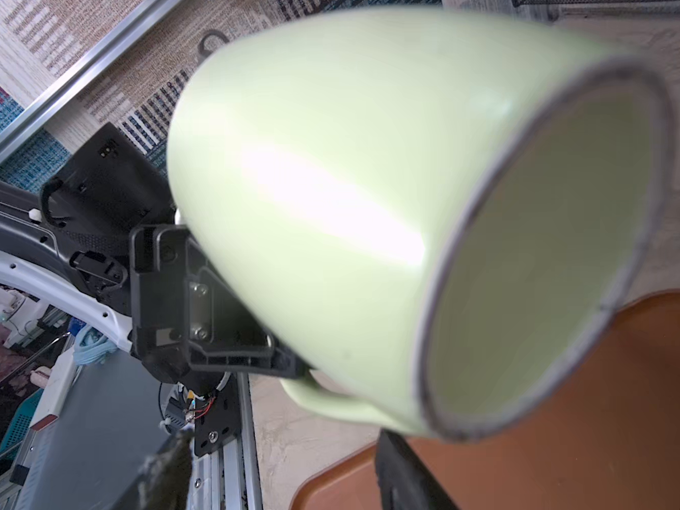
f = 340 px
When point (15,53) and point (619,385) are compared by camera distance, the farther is point (15,53).
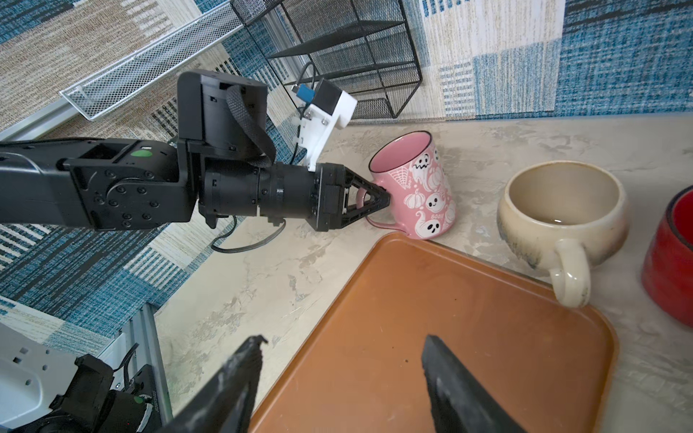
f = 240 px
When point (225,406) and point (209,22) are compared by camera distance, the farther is point (209,22).
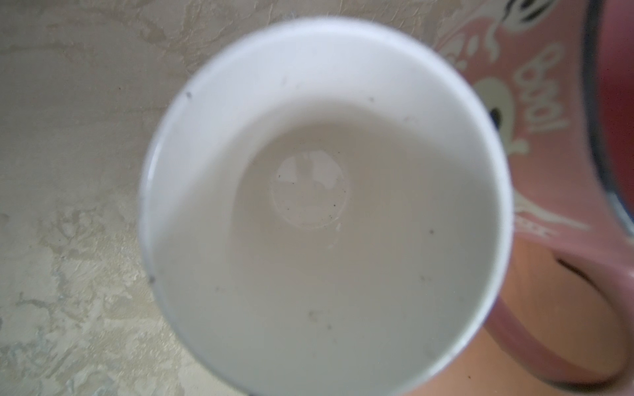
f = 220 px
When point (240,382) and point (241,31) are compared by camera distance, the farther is point (241,31).
